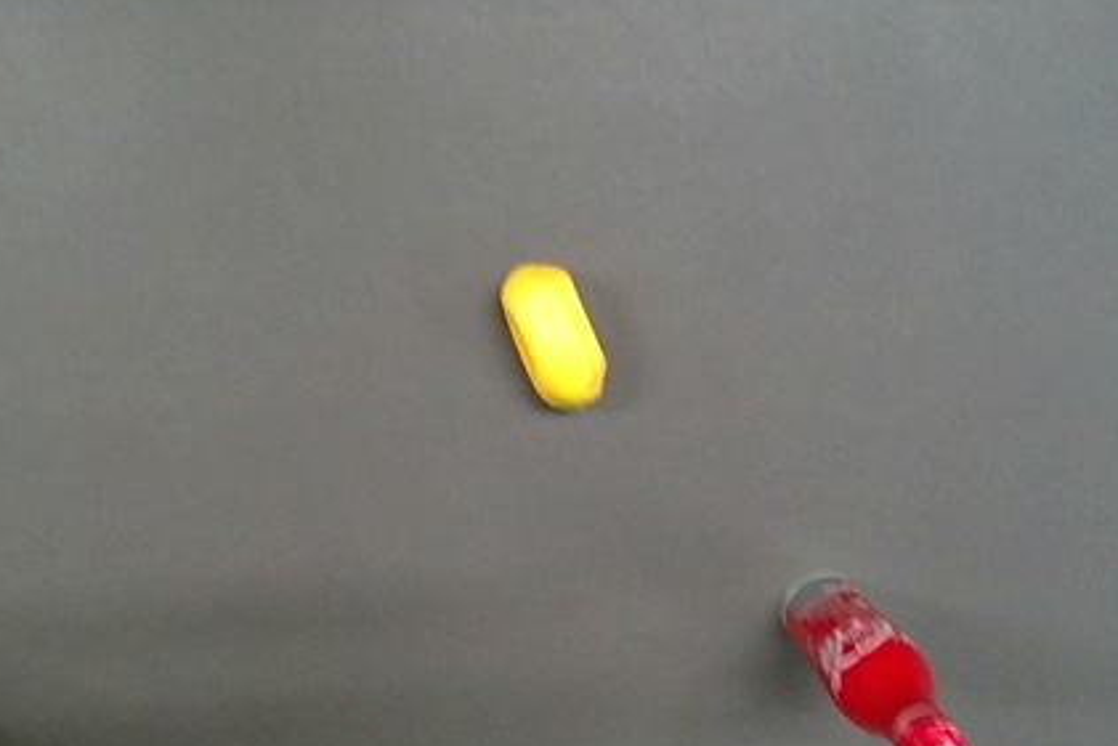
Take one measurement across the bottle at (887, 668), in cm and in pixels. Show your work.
Physical span ≈ 5.0 cm
Endpoints: (843, 713), (913, 644)
Span in the image = √((913 − 843)² + (713 − 644)²) = 98 px
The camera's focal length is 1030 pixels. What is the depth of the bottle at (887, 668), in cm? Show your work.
Distance from the camera = focal length × physical span / span in the image = 1030 × 5.0 / 98 = 52.6 cm
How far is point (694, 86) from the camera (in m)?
0.56
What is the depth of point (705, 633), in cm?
63.7
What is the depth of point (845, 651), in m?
0.53
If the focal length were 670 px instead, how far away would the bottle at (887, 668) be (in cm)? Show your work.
Distance from the camera = focal length × physical span / span in the image = 670 × 5.0 / 98 = 34.2 cm
